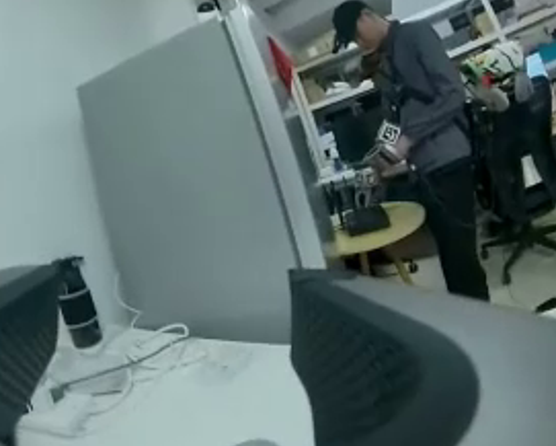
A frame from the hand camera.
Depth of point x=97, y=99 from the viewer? around 70.8 cm
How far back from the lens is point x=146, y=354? around 70.2 cm
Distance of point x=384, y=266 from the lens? around 251.5 cm
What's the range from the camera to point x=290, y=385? around 57.1 cm
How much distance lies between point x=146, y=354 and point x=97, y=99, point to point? around 68.2 cm
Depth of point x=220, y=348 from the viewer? around 71.2 cm
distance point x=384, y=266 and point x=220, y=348 around 202.3 cm
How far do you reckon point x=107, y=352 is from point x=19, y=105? around 73.2 cm
